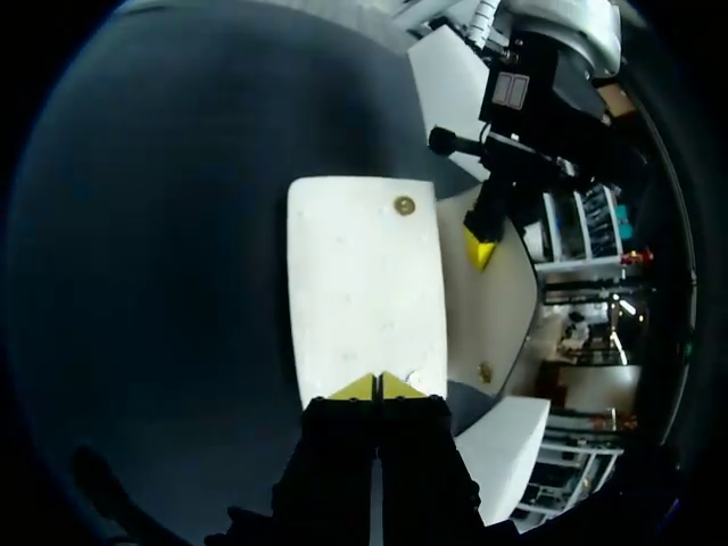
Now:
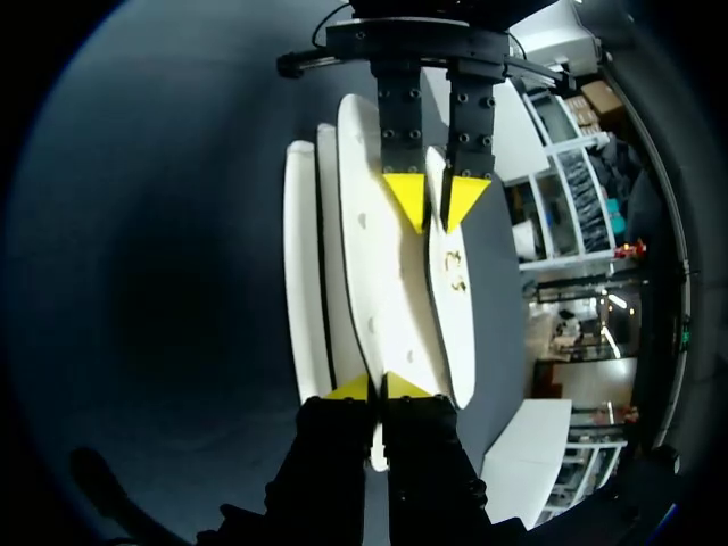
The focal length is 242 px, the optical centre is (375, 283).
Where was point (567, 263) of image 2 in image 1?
[573, 266]
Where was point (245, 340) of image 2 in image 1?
[264, 326]
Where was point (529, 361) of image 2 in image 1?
[535, 361]
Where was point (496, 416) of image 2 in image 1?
[469, 406]
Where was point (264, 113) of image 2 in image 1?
[272, 173]
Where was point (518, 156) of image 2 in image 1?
hidden
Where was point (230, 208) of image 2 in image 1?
[254, 247]
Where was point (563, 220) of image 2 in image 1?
[575, 222]
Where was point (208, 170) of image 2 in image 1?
[238, 221]
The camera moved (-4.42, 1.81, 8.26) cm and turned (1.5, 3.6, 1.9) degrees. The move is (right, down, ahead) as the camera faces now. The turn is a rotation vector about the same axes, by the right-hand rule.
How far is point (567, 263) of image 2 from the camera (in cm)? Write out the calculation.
Same point in image 1: (573, 266)
Lens distortion: too large to triangulate
Estimated depth ≈ 170.2 cm
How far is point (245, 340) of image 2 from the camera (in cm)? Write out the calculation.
Same point in image 1: (264, 326)
Lens distortion: too large to triangulate
Estimated depth ≈ 11.4 cm
